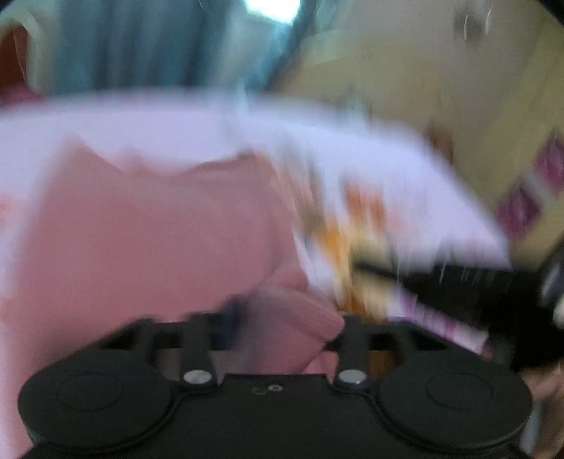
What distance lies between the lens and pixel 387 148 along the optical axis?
60.4cm

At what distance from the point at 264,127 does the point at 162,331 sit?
426 millimetres

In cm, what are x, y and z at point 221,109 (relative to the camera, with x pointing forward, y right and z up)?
(43.6, -9.8, 24.1)

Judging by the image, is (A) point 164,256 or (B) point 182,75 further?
(B) point 182,75

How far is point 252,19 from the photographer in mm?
902

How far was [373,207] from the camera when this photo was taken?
1.275ft

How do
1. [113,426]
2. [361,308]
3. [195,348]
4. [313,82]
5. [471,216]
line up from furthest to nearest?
[313,82] > [471,216] > [361,308] > [195,348] > [113,426]

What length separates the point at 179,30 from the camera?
2.598 ft

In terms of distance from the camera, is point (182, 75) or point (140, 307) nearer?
point (140, 307)

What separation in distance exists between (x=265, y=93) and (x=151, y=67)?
0.562m

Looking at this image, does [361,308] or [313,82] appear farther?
[313,82]

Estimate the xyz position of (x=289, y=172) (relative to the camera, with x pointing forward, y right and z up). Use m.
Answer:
(0.373, 0.021, 0.100)

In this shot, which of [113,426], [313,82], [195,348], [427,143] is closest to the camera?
[113,426]

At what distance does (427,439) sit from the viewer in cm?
3.6

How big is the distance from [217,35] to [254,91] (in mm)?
334

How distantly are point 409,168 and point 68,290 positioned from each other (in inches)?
26.54

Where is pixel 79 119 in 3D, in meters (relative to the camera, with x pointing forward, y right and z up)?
(0.308, -0.318, 0.199)

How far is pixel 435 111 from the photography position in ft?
4.839

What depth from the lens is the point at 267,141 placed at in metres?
0.408

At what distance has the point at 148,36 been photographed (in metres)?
0.766

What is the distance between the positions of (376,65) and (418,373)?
5.238 ft

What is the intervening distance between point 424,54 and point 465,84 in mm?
574

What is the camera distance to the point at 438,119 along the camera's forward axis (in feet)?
5.032
